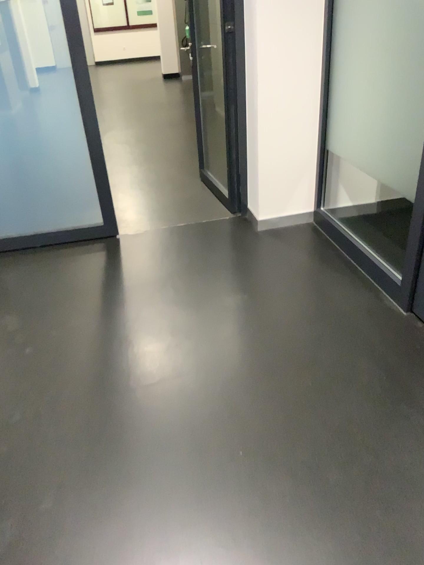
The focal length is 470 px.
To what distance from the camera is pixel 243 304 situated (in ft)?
8.03

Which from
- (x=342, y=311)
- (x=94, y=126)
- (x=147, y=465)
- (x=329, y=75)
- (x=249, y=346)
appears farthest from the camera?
(x=94, y=126)

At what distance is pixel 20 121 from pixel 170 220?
3.86 feet

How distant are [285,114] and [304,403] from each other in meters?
1.82

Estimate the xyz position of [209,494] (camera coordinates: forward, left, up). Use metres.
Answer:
(1.53, 0.00, -0.71)

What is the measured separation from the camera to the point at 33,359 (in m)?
2.19

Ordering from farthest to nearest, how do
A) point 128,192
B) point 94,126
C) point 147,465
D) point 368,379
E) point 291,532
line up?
point 128,192
point 94,126
point 368,379
point 147,465
point 291,532

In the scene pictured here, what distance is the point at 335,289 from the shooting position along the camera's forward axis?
8.25 feet

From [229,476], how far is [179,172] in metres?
3.28

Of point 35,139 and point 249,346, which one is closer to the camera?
point 249,346

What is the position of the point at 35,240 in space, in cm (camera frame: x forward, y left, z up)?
(320, 119, 24)

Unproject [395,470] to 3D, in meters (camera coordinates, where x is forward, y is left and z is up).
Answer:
(1.57, -0.61, -0.64)

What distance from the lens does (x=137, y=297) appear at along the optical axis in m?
2.57

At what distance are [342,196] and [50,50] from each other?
2.04m

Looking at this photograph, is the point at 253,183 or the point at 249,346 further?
the point at 253,183

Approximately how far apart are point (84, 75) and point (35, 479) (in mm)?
2226

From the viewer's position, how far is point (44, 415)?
189 cm

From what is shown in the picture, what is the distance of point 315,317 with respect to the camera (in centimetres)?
231

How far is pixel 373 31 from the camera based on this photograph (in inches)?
87.9

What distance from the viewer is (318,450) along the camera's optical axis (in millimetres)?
1652

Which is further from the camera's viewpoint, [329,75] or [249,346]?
[329,75]

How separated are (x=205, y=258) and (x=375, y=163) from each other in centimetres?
111

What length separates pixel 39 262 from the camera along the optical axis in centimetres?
303
